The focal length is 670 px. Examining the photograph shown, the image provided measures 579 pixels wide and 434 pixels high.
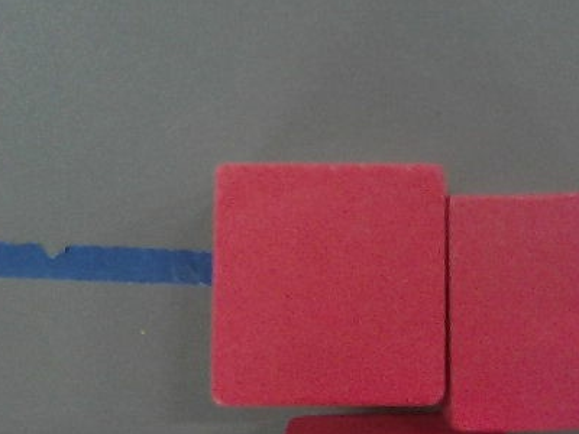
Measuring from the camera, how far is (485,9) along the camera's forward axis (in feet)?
0.613

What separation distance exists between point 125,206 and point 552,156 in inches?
4.81

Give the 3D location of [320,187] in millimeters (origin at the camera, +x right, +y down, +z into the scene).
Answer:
(7, -6, 142)

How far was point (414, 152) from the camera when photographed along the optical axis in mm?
189

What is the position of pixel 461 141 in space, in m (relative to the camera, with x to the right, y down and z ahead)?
(0.049, -0.022, 0.188)

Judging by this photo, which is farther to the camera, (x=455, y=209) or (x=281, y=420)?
(x=281, y=420)

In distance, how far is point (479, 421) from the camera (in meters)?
0.141

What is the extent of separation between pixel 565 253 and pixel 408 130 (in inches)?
2.54

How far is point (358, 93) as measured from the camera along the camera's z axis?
0.621ft

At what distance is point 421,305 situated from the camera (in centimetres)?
14.0

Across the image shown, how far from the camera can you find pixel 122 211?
7.64 inches

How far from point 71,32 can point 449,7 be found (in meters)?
0.107

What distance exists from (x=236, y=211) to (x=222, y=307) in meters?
0.020

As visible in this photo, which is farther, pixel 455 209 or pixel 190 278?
pixel 190 278

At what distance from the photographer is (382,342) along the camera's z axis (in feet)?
0.463

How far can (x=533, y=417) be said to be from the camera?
14.0 cm

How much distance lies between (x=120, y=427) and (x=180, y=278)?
0.045 m

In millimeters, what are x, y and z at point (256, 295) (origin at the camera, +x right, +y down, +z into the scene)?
(-7, 17, 143)

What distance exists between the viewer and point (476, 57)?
0.187 m

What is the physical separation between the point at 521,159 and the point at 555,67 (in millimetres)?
28
